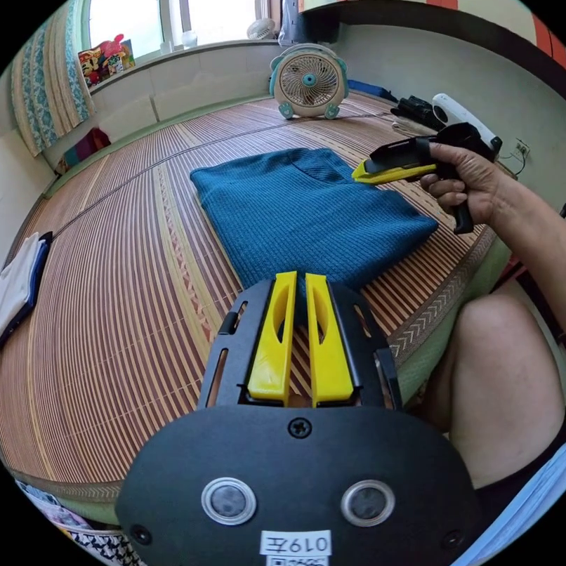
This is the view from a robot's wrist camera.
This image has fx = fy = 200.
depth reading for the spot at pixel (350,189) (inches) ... 14
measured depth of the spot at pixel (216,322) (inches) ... 11
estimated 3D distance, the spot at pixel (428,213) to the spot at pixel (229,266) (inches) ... 18
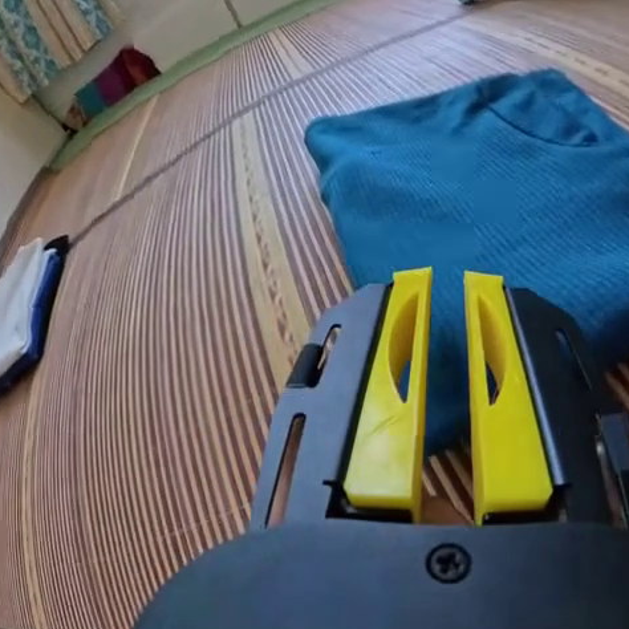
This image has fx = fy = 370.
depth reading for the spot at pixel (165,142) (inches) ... 38
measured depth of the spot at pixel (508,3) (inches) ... 24
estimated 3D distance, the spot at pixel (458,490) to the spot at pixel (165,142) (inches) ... 42
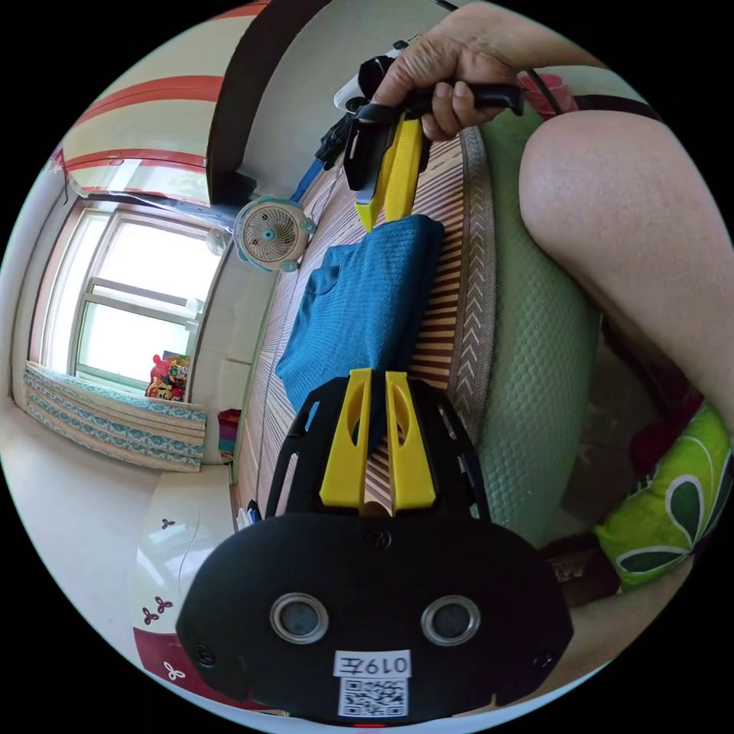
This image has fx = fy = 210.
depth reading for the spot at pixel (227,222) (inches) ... 58
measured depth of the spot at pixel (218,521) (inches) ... 46
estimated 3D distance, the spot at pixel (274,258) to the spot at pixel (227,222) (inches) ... 53
